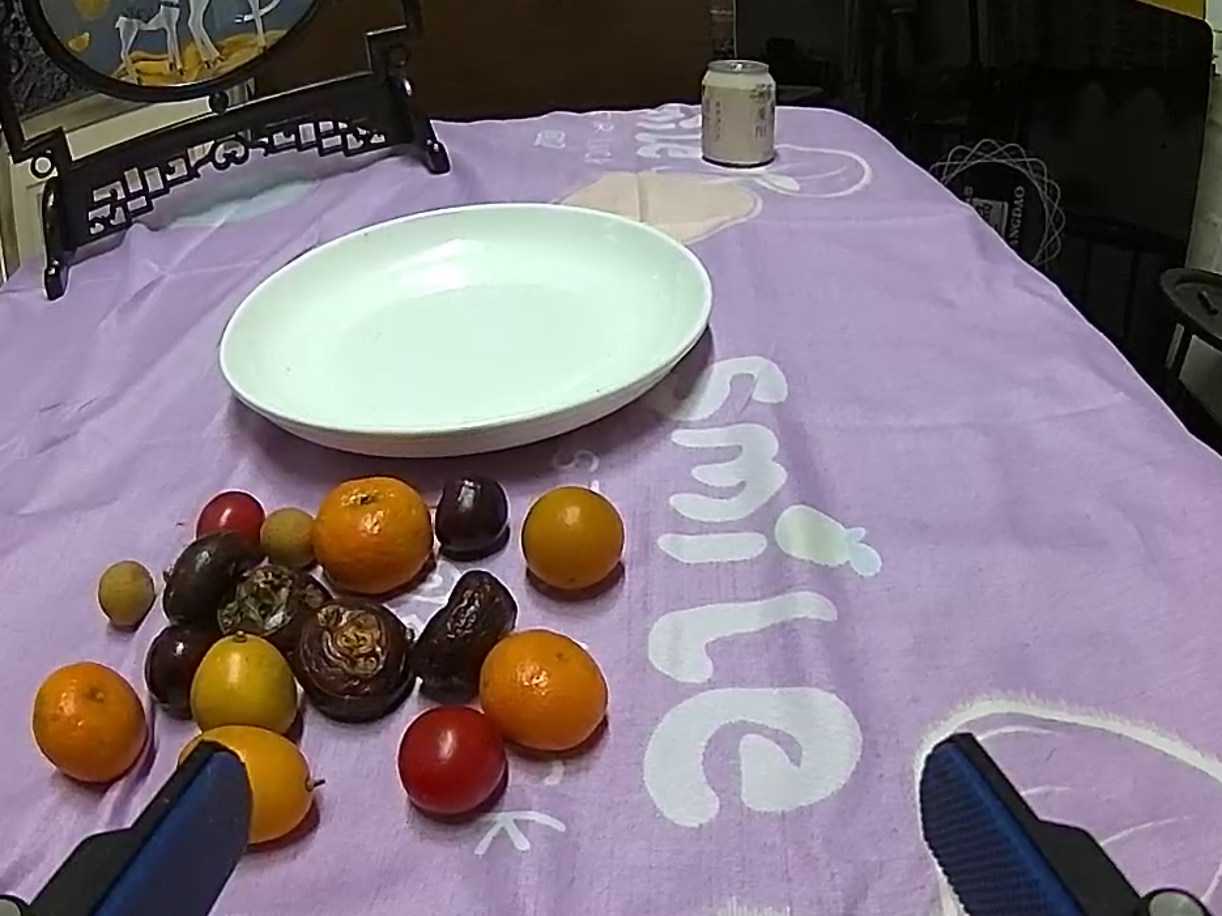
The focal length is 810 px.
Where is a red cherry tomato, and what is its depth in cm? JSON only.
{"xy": [452, 757], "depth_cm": 21.2}
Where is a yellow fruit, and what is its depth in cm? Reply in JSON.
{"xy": [242, 680], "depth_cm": 22.7}
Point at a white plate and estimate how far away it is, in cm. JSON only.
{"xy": [467, 326], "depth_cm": 43.4}
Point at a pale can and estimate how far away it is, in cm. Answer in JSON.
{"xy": [735, 84], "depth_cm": 60.2}
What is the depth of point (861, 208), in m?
0.543
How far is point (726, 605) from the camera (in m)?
0.279
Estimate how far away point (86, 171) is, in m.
0.587
